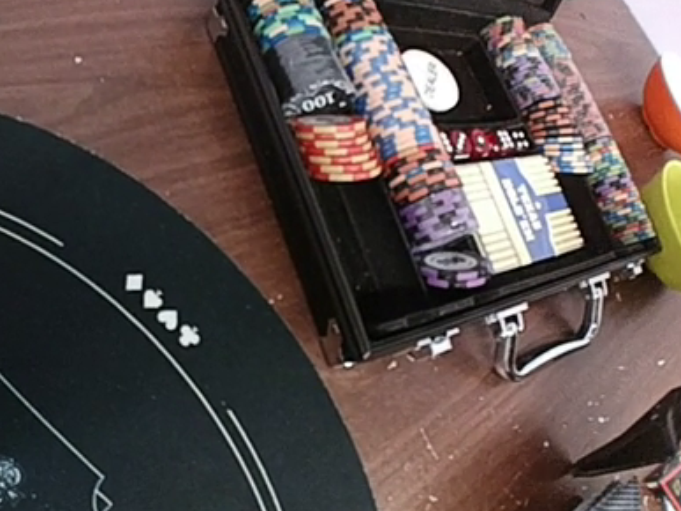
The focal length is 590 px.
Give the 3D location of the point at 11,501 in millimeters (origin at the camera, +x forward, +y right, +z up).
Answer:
(180, -120, -89)

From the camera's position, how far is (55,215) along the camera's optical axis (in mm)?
230

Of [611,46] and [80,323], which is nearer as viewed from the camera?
[80,323]

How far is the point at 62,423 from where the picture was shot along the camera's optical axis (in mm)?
201

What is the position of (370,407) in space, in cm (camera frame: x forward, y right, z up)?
(27.5, 1.5, -7.2)

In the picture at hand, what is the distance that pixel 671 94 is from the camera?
498mm

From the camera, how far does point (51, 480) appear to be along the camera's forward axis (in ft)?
0.63

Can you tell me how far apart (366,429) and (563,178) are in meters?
0.23

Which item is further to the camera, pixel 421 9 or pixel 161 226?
pixel 421 9

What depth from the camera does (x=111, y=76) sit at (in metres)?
0.27

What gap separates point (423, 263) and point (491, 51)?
196 millimetres

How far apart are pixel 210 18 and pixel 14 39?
0.11 m

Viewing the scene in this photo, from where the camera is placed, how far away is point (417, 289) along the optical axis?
28.8 centimetres

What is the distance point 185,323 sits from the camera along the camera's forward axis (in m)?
0.24

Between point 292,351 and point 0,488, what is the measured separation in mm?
138

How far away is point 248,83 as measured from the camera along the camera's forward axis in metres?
0.28

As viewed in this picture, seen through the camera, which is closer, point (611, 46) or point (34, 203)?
point (34, 203)
